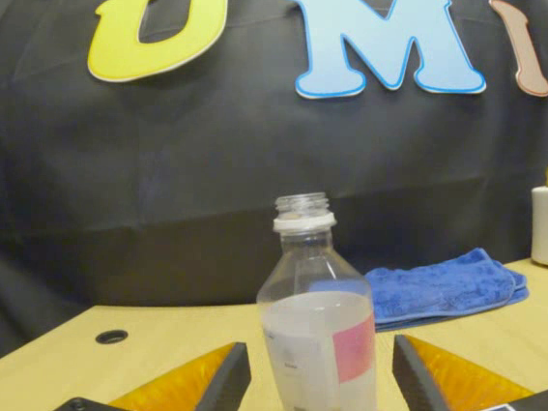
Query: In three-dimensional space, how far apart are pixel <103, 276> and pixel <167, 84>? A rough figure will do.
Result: They're about 42 centimetres apart.
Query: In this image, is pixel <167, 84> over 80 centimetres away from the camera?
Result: no
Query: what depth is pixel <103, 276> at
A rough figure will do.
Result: Close to 53 centimetres.
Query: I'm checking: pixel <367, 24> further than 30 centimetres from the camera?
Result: yes
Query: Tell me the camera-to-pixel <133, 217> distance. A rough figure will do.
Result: The depth is 51 centimetres.
